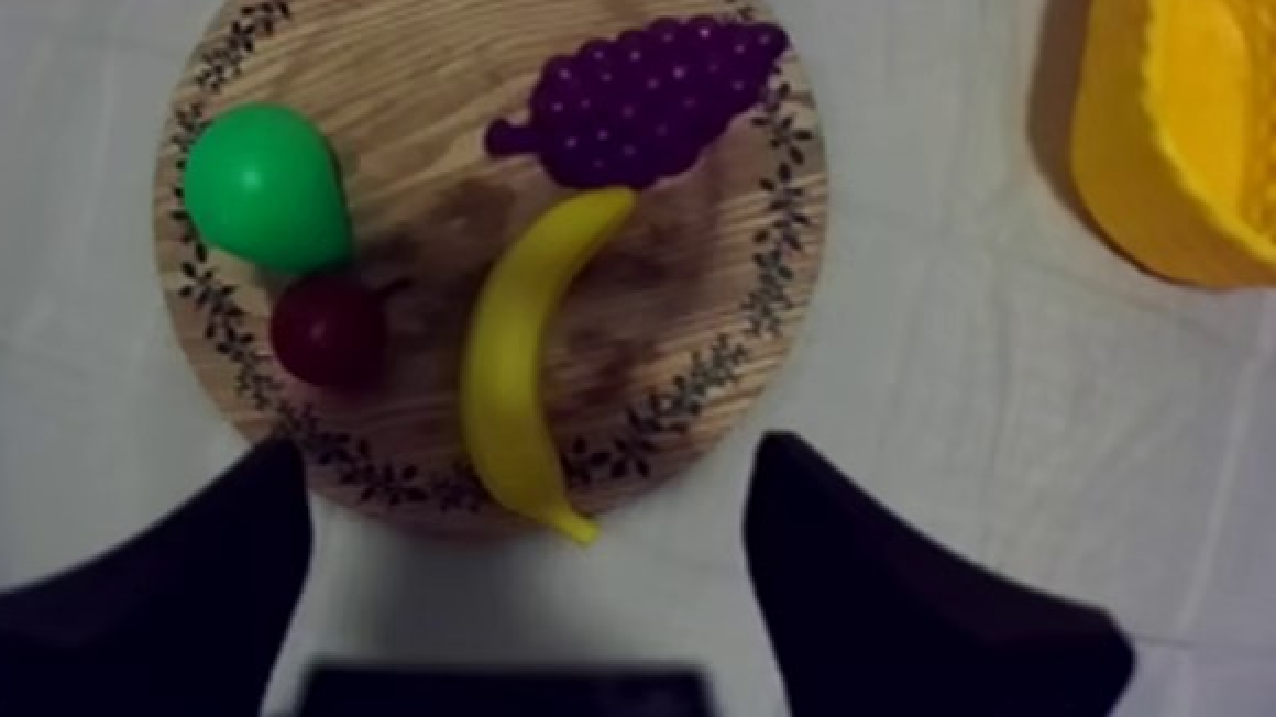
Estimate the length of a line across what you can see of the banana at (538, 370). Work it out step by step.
True size ≈ 12.4 cm
Opposite edges: (521, 512), (558, 205)
Size in pixels = √((558 - 521)² + (512 - 205)²) = 309 px
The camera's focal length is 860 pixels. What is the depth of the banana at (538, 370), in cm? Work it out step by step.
Depth = focal length × true size / size in pixels = 860 × 12.4 / 309 = 34.5 cm
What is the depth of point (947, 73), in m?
0.380
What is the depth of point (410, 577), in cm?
36.0
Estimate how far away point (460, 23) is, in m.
0.378
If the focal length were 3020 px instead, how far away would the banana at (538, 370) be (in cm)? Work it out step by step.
Depth = focal length × true size / size in pixels = 3020 × 12.4 / 309 = 121.2 cm
